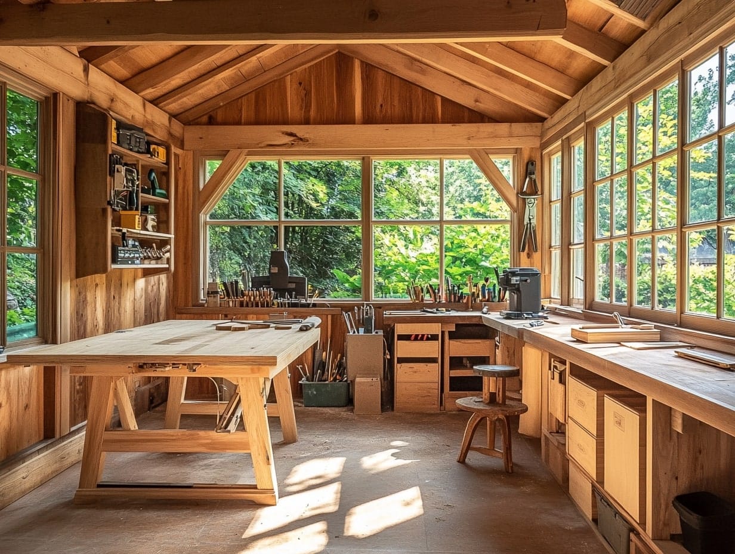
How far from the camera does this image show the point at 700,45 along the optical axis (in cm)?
315

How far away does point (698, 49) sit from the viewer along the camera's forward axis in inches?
126

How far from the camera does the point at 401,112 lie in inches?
255

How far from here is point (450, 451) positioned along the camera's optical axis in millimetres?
4516

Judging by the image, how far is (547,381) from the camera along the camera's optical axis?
463cm

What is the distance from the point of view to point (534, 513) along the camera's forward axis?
3.33 m

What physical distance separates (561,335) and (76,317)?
353 cm

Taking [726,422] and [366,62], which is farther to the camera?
[366,62]

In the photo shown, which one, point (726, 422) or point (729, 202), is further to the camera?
point (729, 202)

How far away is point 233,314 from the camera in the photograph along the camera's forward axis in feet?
20.8

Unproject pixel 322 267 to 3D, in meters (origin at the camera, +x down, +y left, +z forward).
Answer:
(-0.10, 0.50, 6.59)

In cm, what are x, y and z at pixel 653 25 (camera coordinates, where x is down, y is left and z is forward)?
(-157, -178, 367)

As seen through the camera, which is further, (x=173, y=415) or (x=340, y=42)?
(x=173, y=415)

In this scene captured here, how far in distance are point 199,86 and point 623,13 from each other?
3970 mm

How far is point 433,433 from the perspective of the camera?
16.5 ft

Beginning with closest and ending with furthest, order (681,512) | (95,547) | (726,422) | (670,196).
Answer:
(726,422) → (681,512) → (95,547) → (670,196)

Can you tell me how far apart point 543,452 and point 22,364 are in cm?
339

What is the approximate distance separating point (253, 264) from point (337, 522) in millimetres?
3887

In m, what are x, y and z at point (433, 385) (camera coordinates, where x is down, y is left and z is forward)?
(1.07, -0.65, 5.83)

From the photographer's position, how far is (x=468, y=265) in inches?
258

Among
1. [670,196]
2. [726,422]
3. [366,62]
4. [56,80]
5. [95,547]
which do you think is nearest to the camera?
[726,422]

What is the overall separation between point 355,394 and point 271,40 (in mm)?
3423

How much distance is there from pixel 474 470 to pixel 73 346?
2698mm
